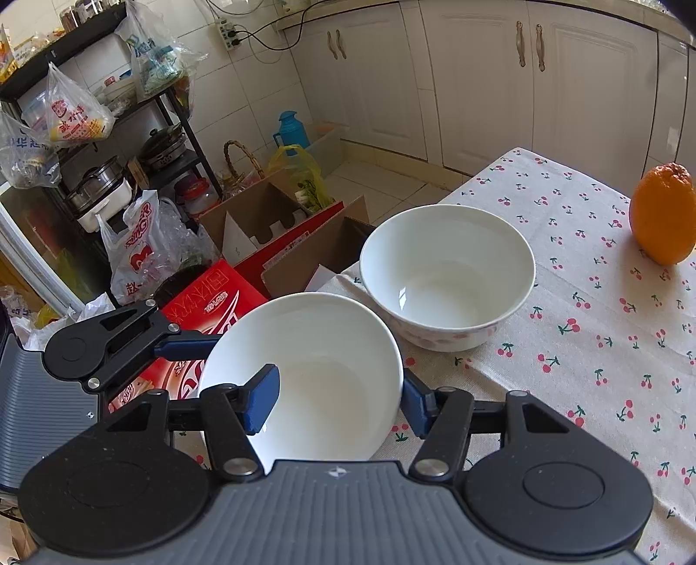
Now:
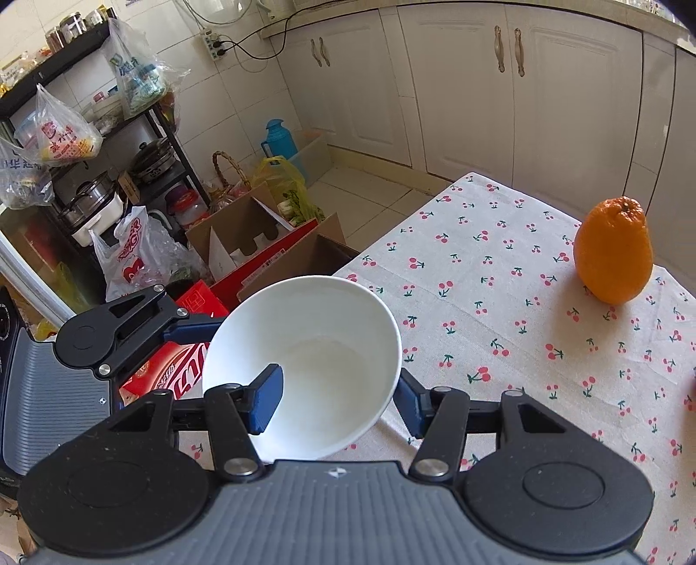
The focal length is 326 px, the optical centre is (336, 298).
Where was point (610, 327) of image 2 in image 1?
[667, 287]
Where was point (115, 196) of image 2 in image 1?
[124, 181]
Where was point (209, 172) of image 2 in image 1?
[220, 163]
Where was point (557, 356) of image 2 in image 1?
[631, 309]
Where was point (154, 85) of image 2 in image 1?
[170, 67]
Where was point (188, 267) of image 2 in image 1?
[199, 255]
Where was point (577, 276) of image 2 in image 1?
[633, 239]
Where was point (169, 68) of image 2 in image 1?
[187, 51]
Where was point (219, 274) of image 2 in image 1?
[236, 259]
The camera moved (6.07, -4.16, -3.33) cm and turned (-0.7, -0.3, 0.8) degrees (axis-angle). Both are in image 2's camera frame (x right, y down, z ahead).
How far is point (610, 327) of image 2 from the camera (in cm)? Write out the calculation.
In image 1: (667, 287)
Lens distortion: too large to triangulate
Estimated depth ≈ 20.4 cm
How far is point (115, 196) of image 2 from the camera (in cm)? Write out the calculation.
In image 1: (124, 181)
Lens distortion: too large to triangulate
Estimated depth ≈ 98.8 cm
